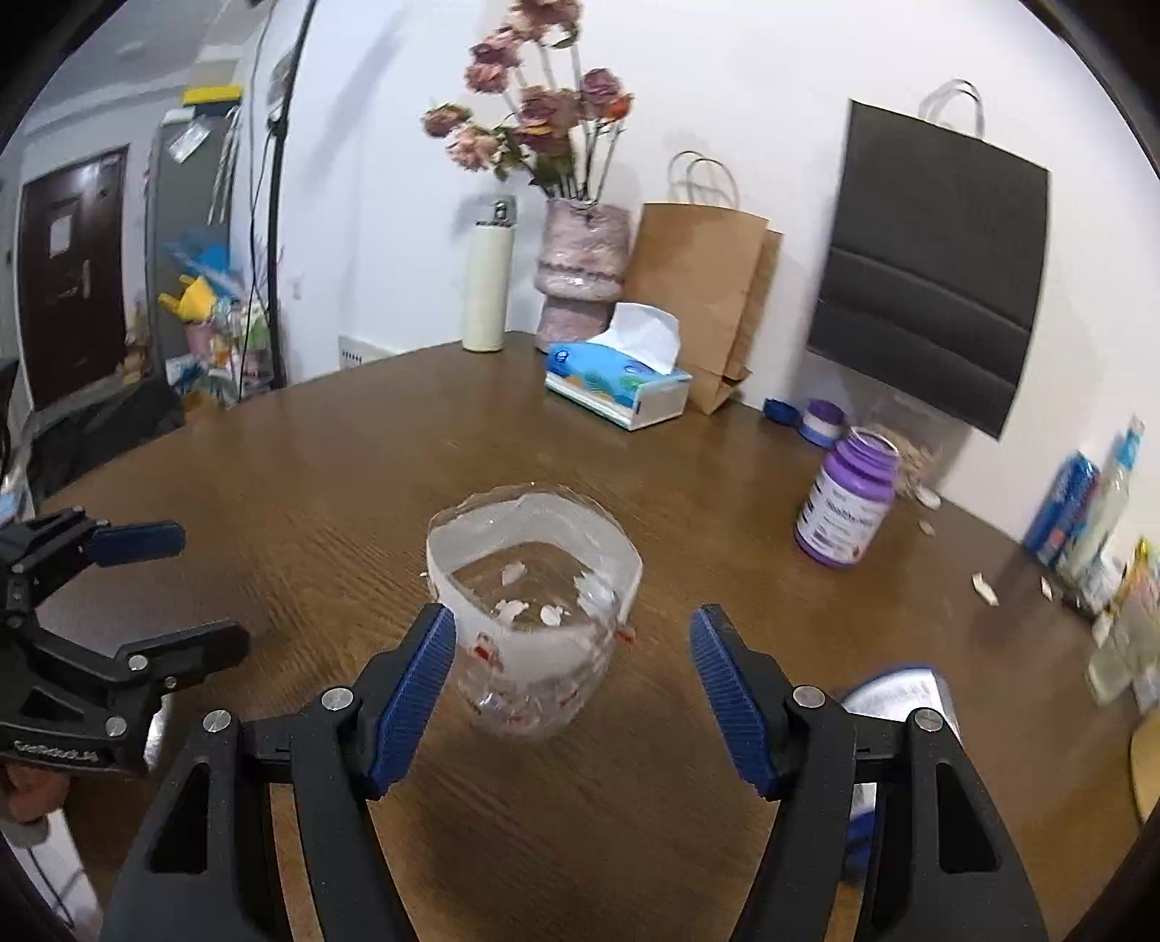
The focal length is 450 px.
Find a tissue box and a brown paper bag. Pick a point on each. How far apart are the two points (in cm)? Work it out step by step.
Tissue box: at (598, 377), depth ≈ 44.6 cm
Brown paper bag: at (702, 263), depth ≈ 49.0 cm
Offset across the image ≈ 21.8 cm
Depth offset = 49.0 - 44.6 = 4.4 cm
Distance = √(offset across the image² + depth offset²) = √(21.8² + 4.4²) = 22.2 cm
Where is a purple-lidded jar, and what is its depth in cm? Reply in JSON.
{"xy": [852, 495], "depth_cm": 27.0}
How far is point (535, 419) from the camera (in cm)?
44.0
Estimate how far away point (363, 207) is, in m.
0.92
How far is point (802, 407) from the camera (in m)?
0.55
